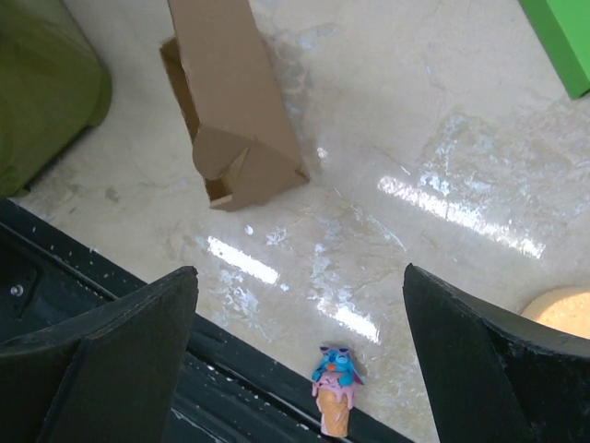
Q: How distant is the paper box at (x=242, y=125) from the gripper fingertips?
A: The gap is 12.5 centimeters.
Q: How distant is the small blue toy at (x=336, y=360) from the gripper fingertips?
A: The gap is 21.5 centimeters.
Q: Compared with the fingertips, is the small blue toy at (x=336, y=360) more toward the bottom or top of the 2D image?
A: The small blue toy at (x=336, y=360) is closer to the bottom edge than the fingertips.
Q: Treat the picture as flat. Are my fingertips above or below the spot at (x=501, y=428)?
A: In the picture, the fingertips are above the spot at (x=501, y=428).
